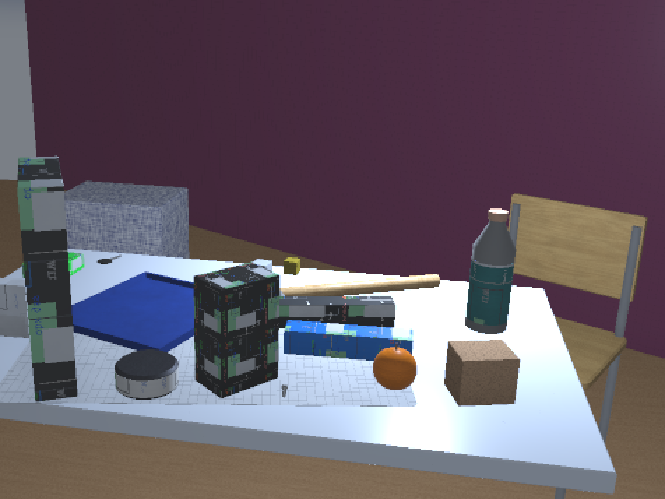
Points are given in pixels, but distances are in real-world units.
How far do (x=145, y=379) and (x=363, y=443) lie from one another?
29.1 centimetres

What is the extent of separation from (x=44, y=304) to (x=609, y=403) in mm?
2059

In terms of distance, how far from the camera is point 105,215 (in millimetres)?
2512

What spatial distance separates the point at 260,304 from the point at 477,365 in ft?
0.96

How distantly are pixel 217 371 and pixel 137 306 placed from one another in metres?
0.33

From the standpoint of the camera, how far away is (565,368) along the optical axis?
112.9 cm

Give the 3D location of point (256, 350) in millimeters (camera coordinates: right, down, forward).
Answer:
(-102, 135, 1011)

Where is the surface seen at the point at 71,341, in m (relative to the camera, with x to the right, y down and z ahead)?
(-0.333, 0.118, 0.951)

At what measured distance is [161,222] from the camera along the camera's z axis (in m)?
2.50

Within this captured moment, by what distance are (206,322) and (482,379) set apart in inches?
14.53

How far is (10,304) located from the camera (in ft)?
3.66

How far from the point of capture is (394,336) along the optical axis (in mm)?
1115

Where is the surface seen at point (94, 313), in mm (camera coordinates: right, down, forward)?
(-392, 106, 1224)

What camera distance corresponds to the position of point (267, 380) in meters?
1.04

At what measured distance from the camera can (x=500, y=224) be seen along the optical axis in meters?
1.20

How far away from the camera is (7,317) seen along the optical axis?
1.12 m

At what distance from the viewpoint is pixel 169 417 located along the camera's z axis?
94.3 centimetres

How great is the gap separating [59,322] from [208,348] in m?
0.19
